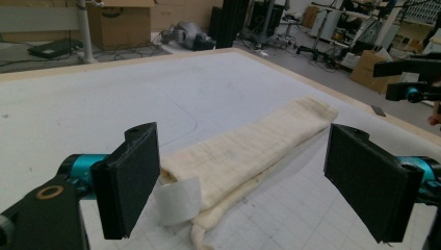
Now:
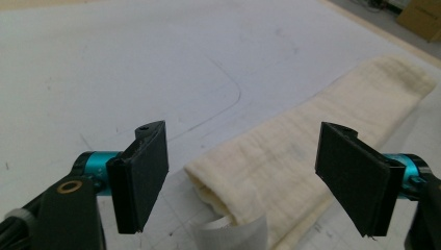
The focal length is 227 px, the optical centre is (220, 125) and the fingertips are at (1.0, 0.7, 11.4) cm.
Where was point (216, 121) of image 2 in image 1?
[178, 141]
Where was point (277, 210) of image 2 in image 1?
[213, 186]
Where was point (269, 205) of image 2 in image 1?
[208, 184]
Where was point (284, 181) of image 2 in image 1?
[220, 170]
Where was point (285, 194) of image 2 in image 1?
[219, 177]
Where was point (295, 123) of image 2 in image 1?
[231, 138]
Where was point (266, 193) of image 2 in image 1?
[207, 177]
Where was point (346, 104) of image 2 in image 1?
[270, 126]
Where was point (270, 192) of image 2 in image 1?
[210, 176]
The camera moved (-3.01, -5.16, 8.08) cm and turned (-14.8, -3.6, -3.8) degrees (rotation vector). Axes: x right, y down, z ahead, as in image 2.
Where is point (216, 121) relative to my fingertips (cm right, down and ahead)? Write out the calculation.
In image 1: (178, 141)
Lens distortion: small
With the camera's turn undone = (178, 141) rotated by (14.8, 3.6, 3.8) degrees = (193, 80)
Disparity in y = 80 - 121 = -41 px
Pixels from centre = 80 - 125 = -45 px
Depth = (focal length * move down - pixels from centre * move ahead) / disparity = (227 * (-5.16) - (-45) * 8.08) / (-41) = (-1171.32 - (-363.6)) / (-41) = -807.72 / (-41) = 19.7 cm
Right of the camera = (x - centre x) * depth / focal length = (216 - 220) * 19.7 / 227 = -0.3 cm
Down from the camera = (y - centre y) * depth / focal length = (121 - 125) * 19.7 / 227 = -0.3 cm
Offset = (right, down, depth) - fingertips = (-0.3, -0.3, 19.7) - (1.0, 0.7, 11.4) = (-1.3, -1.0, 8.3) cm
If I closed now, would that point be between the fingertips? no
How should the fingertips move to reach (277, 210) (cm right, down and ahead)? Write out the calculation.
In image 1: (213, 186)
Lens distortion: small
With the camera's turn undone = (213, 186) rotated by (14.8, 3.6, 3.8) degrees = (225, 126)
Disparity in y = 126 - 210 = -84 px
Pixels from centre = 126 - 125 = 1 px
Depth = (focal length * move down - pixels from centre * move ahead) / disparity = (227 * (-5.16) - 1 * 8.08) / (-84) = (-1171.32 - 8.08) / (-84) = -1179.4 / (-84) = 14.0 cm
Right of the camera = (x - centre x) * depth / focal length = (277 - 220) * 14.0 / 227 = 3.5 cm
Down from the camera = (y - centre y) * depth / focal length = (210 - 125) * 14.0 / 227 = 5.2 cm
Offset = (right, down, depth) - fingertips = (3.5, 5.2, 14.0) - (1.0, 0.7, 11.4) = (2.5, 4.5, 2.6) cm
If I closed now, would that point be between the fingertips? no
